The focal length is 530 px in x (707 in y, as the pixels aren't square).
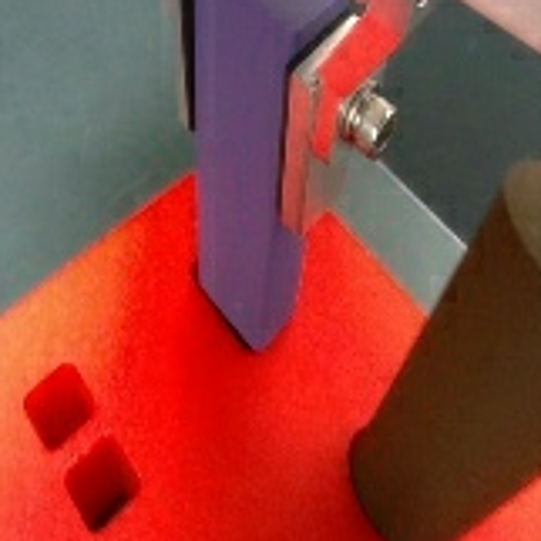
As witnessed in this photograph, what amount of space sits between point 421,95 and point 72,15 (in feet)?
0.727

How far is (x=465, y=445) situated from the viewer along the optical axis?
0.117 metres

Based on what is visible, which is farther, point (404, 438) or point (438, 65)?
point (438, 65)

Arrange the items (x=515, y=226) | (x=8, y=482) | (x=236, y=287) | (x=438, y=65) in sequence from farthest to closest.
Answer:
(x=438, y=65) > (x=236, y=287) > (x=8, y=482) > (x=515, y=226)

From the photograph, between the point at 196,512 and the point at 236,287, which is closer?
the point at 196,512

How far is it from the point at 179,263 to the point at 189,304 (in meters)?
0.014

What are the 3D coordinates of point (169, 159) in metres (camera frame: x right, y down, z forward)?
(-0.056, -0.046, 0.287)

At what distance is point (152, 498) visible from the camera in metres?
0.161

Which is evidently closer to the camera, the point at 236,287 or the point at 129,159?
the point at 236,287

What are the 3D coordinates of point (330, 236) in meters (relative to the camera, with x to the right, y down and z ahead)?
(0.024, -0.010, 0.215)

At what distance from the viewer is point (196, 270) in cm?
19.9

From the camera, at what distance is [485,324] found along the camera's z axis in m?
0.100

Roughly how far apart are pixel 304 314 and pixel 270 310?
0.048ft

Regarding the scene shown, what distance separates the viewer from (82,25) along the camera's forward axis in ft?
1.070

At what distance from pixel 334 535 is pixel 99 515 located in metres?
0.086

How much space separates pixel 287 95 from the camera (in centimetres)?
13.2

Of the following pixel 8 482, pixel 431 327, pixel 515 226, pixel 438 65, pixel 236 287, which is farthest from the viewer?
pixel 438 65

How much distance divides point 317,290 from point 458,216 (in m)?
0.122

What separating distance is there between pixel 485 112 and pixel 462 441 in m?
0.183

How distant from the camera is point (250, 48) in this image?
0.132 m

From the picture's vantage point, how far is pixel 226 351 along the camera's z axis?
18.7 centimetres

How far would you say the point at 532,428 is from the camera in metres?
0.102

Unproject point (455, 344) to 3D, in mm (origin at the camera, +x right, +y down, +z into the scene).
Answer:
(37, 11, 110)
